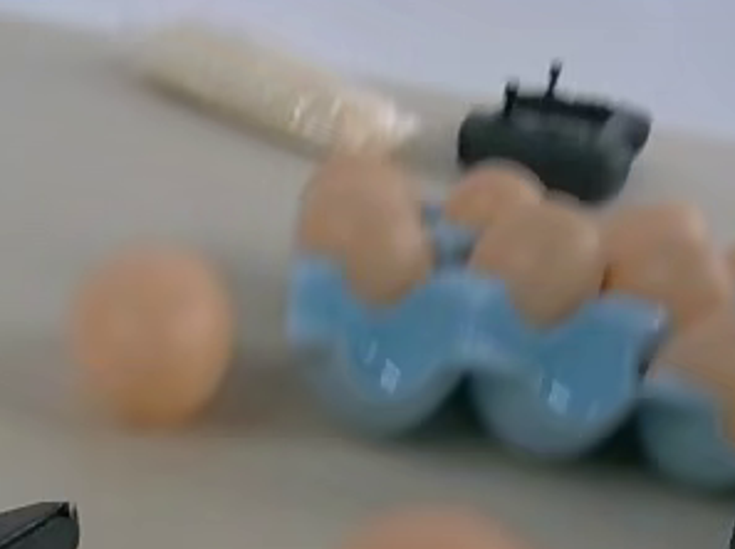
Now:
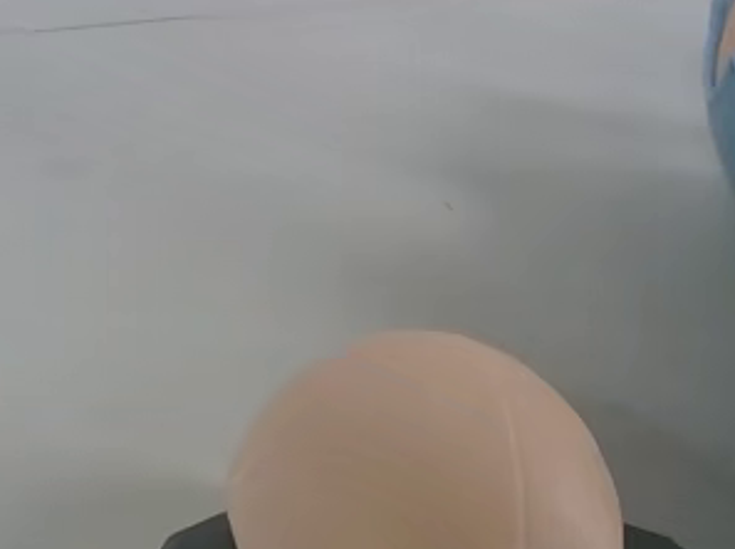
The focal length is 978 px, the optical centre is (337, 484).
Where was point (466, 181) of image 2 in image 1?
[260, 290]
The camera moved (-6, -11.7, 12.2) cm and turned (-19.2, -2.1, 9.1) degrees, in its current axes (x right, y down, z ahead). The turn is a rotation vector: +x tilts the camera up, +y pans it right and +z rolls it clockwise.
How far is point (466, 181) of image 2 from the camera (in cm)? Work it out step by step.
Match in image 1: (260, 290)
Lens distortion: small
Corrected for the turn = (260, 290) rotated by (19.2, 2.1, -9.1) degrees = (226, -73)
Disparity in y = -73 − 181 = -254 px
Pixels from centre = -73 − 484 = -557 px
Depth = (focal length × move down − pixels from centre × move ahead) ÷ disparity = (978 × (-11.7) − (-557) × 12.2) ÷ (-254) = (-11442.6 − (-6795.4)) ÷ (-254) = -4647.2 ÷ (-254) = 18.3 cm
